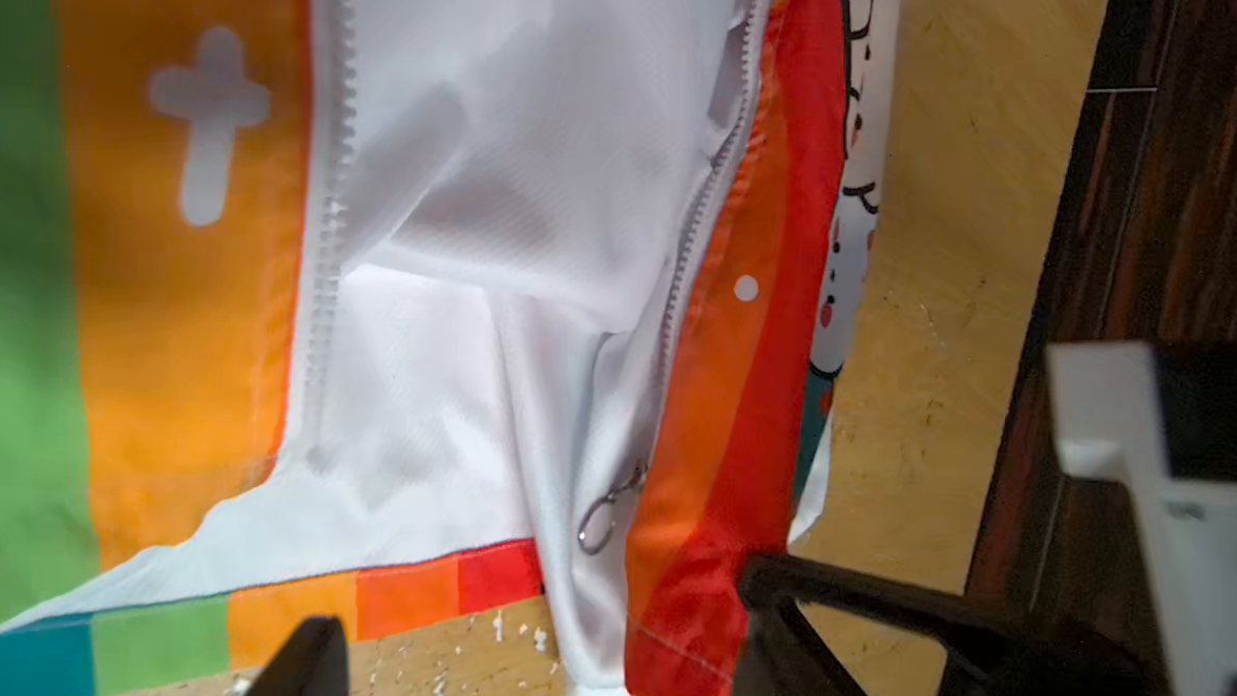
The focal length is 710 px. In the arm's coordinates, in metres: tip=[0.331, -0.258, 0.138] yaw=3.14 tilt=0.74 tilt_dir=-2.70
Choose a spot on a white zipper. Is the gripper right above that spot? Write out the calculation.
White zipper: pixel (700, 225)
Spot straight below the gripper: (293, 456)
Gap right in the image ≈ 0.150 m
Gap up in the image ≈ 0.034 m
Image right, in the arm's axes = (cos(yaw), sin(yaw)) = (cos(3.14), sin(3.14)) = (-1.000, 0.002)
Image up, in the arm's axes = (-sin(yaw), cos(yaw)) = (-0.002, -1.000)
Move = gap right × image right + gap up × image up = 0.150 × (-1.000, 0.002) + 0.034 × (-0.002, -1.000) = (-0.150, -0.034) m
Target = tip + move = (0.331, -0.258) + (-0.150, -0.034) = (0.181, -0.292) m
Length of the move = √((-0.150)² + (-0.034)²) = 0.154 m
Lined up (within 0.02 m)? 0.154 ≥ 0.02, so no
